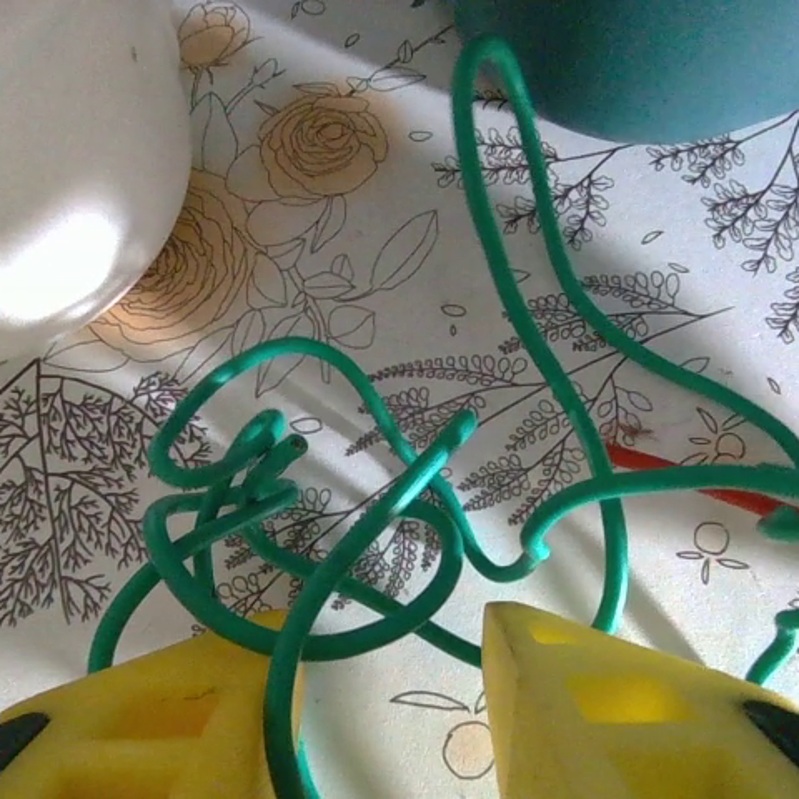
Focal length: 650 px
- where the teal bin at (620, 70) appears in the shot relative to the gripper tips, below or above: above
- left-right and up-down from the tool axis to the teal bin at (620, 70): right 1.5in / up 2.9in
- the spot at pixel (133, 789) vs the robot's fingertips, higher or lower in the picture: lower
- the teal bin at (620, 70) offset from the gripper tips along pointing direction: 1.9in
